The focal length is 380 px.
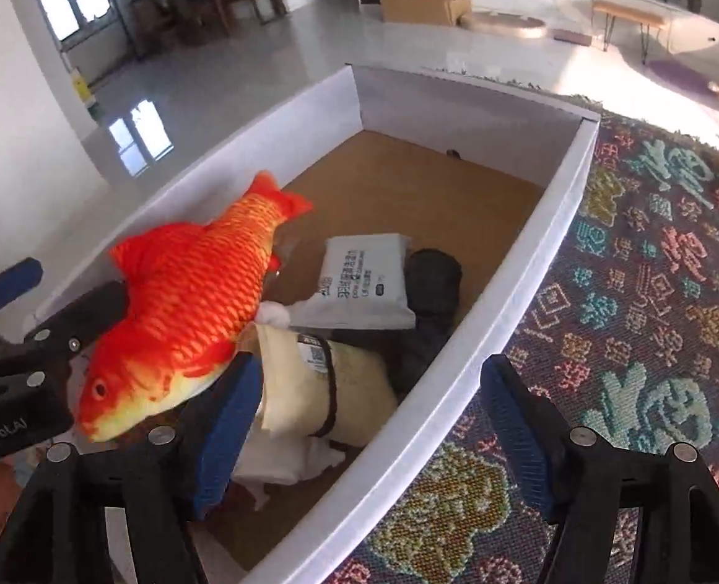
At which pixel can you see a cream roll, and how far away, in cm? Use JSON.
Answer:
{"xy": [355, 387], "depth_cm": 23.7}

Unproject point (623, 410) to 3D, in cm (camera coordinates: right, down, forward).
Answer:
(19.9, 9.5, 23.1)

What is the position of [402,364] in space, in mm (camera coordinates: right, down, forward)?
(30, 50, 260)

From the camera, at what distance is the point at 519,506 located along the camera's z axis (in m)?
0.214

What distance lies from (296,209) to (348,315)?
10.5cm

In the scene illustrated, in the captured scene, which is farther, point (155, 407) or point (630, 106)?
point (630, 106)

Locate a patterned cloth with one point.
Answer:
[714, 344]

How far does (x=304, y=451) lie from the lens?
22.1 centimetres

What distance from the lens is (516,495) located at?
0.221 meters

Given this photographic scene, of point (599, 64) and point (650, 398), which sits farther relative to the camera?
point (599, 64)

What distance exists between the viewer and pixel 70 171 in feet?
4.484

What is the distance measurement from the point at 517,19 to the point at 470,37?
17.36 inches

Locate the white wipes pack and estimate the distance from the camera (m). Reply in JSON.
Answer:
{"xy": [367, 282], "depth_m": 0.281}

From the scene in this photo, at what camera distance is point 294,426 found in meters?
0.206

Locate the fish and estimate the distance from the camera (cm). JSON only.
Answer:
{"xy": [187, 307], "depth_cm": 20.4}

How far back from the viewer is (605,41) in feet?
5.736

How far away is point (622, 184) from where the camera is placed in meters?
0.360

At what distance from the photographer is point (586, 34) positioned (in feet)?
6.007

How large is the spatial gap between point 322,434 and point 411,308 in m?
0.108

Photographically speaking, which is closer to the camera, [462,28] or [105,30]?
[462,28]

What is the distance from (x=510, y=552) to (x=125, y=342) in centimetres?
27.0
